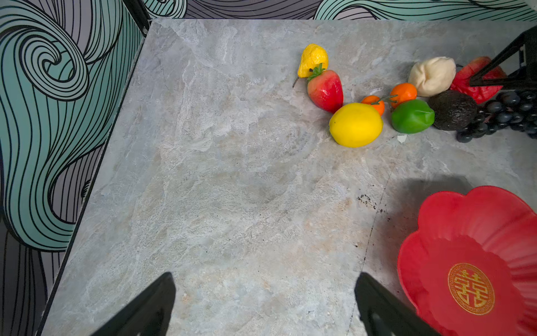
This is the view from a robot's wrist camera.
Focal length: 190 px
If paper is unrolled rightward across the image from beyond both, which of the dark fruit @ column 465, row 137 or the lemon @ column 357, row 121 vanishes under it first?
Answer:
The lemon.
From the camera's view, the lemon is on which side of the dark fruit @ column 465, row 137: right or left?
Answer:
Left.
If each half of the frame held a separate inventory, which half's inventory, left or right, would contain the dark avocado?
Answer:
Right.
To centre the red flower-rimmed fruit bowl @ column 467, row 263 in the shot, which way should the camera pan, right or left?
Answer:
Right.
